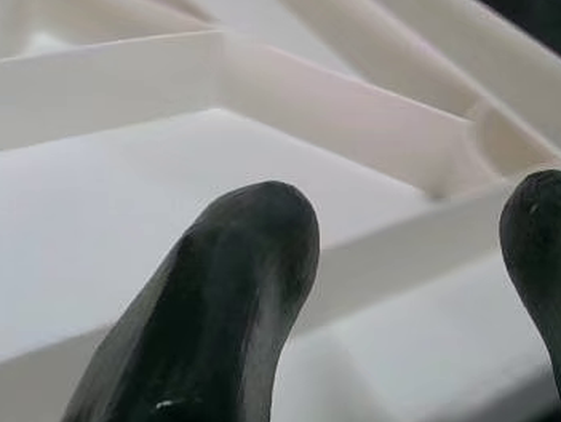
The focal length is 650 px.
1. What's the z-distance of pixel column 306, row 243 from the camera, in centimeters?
approximately 9.3 centimeters
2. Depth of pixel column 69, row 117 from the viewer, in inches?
approximately 8.9 inches
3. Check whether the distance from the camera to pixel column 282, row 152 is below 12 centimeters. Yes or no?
no
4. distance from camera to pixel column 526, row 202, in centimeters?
approximately 9.2 centimeters
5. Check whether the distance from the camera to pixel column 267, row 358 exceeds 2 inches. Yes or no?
yes
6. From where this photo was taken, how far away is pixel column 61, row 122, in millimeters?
approximately 227 millimeters
